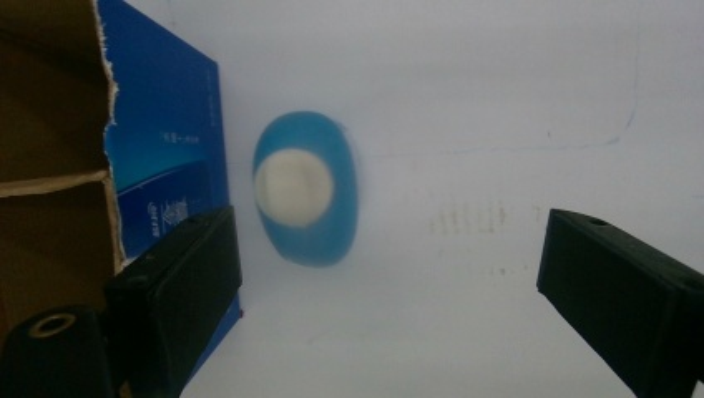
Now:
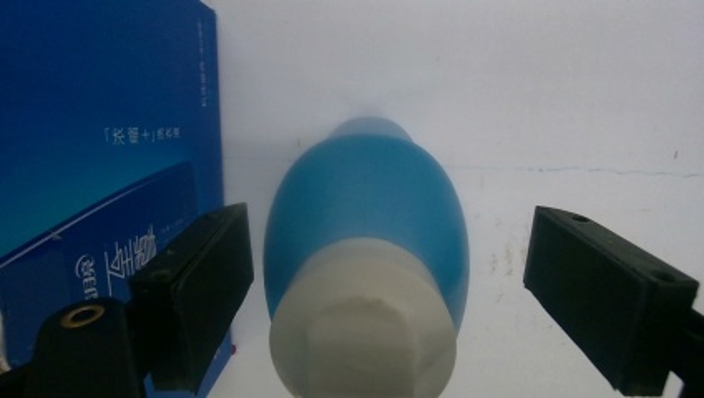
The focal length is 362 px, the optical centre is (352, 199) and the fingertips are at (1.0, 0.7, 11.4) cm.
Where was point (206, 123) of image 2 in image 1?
[215, 137]
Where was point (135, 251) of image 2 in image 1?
[176, 210]
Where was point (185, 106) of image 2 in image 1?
[201, 124]
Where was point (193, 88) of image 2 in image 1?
[206, 113]
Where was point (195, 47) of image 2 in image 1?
[205, 86]
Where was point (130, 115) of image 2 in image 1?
[171, 126]
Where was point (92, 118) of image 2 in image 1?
[152, 125]
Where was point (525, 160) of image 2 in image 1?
[443, 145]
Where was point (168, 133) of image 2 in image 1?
[192, 140]
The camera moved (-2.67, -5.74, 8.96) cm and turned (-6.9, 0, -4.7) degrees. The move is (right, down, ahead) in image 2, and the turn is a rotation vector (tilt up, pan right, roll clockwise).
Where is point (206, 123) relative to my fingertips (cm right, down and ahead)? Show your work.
Match in image 1: (215, 137)
Lens distortion: small
Without the rotation = (215, 137) rotated by (6.9, 0, 4.7) degrees = (218, 79)
Parallax in y = 79 - 123 = -44 px
Pixels from centre = 79 - 199 = -120 px
Depth = (focal length * move down - pixels from centre * move ahead) / parallax = (362 * (-5.74) - (-120) * 8.96) / (-44) = (-2077.88 - (-1075.2)) / (-44) = -1002.68 / (-44) = 22.8 cm
Right of the camera = (x - centre x) * depth / focal length = (206 - 352) * 22.8 / 362 = -9.2 cm
Down from the camera = (y - centre y) * depth / focal length = (123 - 199) * 22.8 / 362 = -4.8 cm
Offset = (right, down, depth) - fingertips = (-9.2, -4.8, 22.8) - (1.0, 0.7, 11.4) = (-10.2, -5.5, 11.4) cm
Between the fingers? no
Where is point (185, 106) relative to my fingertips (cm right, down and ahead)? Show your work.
Match in image 1: (201, 124)
Lens distortion: small
Without the rotation = (201, 124) rotated by (6.9, 0, 4.7) degrees = (204, 64)
Parallax in y = 64 - 106 = -42 px
Pixels from centre = 64 - 199 = -135 px
Depth = (focal length * move down - pixels from centre * move ahead) / parallax = (362 * (-5.74) - (-135) * 8.96) / (-42) = (-2077.88 - (-1209.6)) / (-42) = -868.28 / (-42) = 20.7 cm
Right of the camera = (x - centre x) * depth / focal length = (185 - 352) * 20.7 / 362 = -9.5 cm
Down from the camera = (y - centre y) * depth / focal length = (106 - 199) * 20.7 / 362 = -5.3 cm
Offset = (right, down, depth) - fingertips = (-9.5, -5.3, 20.7) - (1.0, 0.7, 11.4) = (-10.5, -6.0, 9.3) cm
Between the fingers? no
